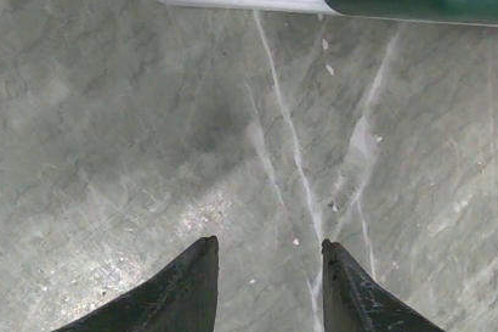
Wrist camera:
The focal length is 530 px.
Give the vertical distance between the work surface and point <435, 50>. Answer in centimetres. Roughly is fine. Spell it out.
Zero centimetres.
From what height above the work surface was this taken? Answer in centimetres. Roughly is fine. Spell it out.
Eighteen centimetres.
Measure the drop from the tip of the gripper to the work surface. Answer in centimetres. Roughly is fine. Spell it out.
Five centimetres.
